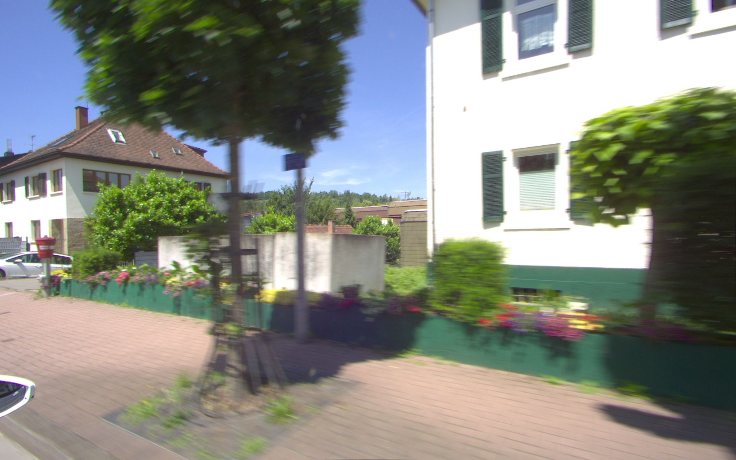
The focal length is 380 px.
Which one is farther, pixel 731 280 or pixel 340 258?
pixel 340 258

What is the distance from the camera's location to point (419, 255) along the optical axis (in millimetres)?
23553

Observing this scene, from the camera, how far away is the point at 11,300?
8610 mm

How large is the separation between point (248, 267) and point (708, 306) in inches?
141

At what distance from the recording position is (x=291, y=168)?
15.4 ft

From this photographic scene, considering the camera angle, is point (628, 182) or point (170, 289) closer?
point (628, 182)

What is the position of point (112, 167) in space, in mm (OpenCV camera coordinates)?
(-15734, -4096, 23177)

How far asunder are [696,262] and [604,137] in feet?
7.34

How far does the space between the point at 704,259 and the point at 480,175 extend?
20.4 ft

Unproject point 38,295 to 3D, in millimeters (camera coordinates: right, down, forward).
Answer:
(-7937, 1358, 9056)

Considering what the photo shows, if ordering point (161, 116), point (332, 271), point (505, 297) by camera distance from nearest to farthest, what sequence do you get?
point (161, 116) < point (505, 297) < point (332, 271)

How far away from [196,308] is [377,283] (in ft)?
15.8

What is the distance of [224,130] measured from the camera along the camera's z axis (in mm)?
3168

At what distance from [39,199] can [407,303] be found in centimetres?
2688

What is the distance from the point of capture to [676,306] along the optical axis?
2.83m

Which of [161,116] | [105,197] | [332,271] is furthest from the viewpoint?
[105,197]

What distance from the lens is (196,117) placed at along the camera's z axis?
2673mm

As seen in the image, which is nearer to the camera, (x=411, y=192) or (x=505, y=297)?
(x=505, y=297)

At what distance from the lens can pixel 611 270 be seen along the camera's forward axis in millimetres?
7392

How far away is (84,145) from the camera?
22289mm

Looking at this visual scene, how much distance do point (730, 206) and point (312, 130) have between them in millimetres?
3238

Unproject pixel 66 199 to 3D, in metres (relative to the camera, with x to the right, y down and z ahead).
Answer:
(-17.21, -2.08, 21.42)

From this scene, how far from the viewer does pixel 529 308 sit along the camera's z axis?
706cm
